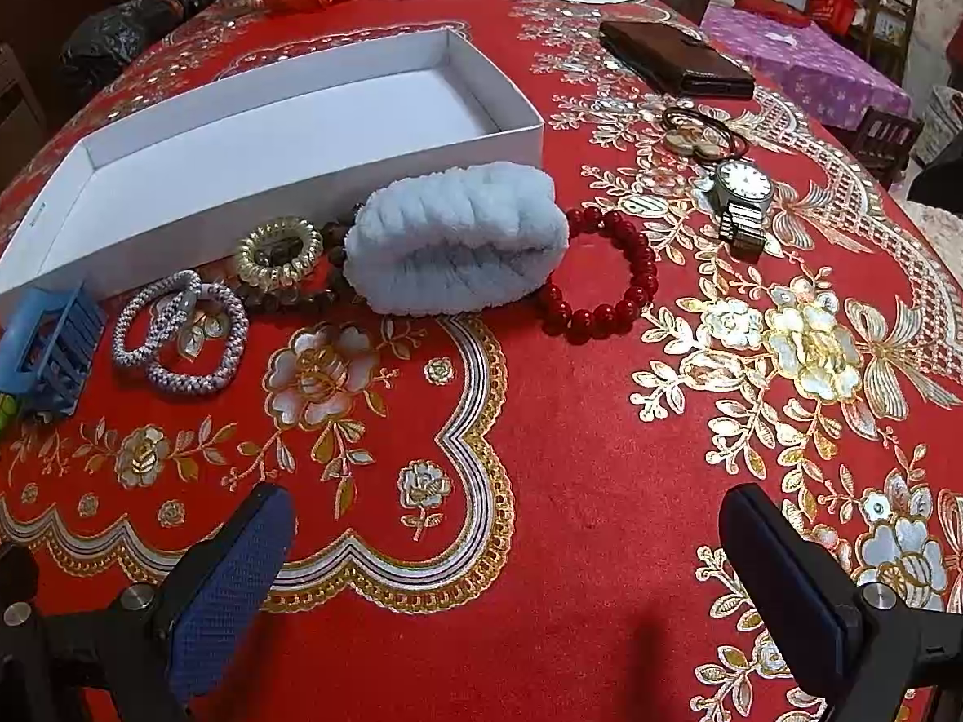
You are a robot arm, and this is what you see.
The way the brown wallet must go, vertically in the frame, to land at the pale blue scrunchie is down.
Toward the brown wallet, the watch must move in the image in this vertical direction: up.
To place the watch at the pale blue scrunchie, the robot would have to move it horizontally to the left in the image.
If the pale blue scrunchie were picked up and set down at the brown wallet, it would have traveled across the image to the right.
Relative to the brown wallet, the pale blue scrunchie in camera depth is closer.
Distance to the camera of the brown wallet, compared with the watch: farther.
